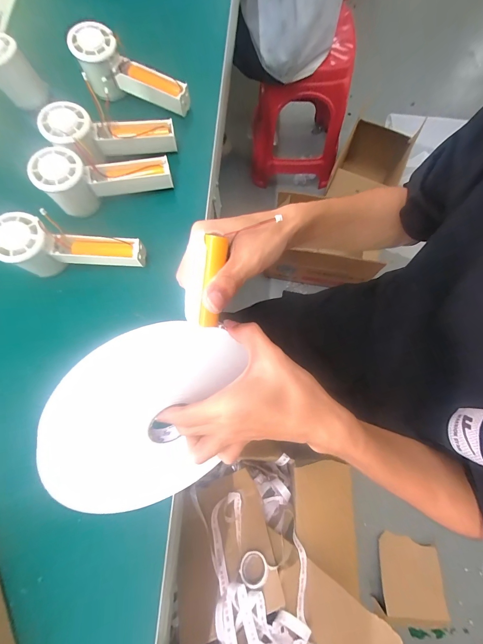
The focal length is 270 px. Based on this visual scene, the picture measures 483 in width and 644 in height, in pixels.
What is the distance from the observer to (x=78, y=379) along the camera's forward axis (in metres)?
0.197

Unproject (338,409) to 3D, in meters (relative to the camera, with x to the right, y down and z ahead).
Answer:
(0.079, 0.070, 0.211)

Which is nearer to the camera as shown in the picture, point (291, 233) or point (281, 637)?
point (291, 233)

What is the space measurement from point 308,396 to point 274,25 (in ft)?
2.887

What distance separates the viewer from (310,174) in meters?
1.117

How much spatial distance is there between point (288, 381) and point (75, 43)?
1.589ft

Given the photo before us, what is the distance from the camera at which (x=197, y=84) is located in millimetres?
809

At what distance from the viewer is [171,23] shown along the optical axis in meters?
0.607

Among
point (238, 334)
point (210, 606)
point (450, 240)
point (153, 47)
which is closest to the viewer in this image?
point (238, 334)

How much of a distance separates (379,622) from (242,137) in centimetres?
153.3

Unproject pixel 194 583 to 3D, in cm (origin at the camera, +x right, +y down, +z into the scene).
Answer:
(-9.1, 51.9, 54.1)

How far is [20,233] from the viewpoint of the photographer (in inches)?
11.84

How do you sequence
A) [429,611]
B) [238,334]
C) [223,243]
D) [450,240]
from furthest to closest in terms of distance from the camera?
1. [429,611]
2. [450,240]
3. [238,334]
4. [223,243]

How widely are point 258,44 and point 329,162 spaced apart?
47.8cm

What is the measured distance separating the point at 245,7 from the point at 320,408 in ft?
2.929

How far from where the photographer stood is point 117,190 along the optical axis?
35.2cm

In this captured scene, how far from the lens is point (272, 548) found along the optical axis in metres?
0.524

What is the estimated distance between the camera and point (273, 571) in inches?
19.29

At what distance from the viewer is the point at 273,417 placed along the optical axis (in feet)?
0.677

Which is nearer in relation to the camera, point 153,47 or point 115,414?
point 115,414

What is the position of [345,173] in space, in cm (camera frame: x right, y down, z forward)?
(37.6, -52.6, 93.0)

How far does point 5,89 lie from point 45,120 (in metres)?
0.112

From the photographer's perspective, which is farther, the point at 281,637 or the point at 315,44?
the point at 315,44
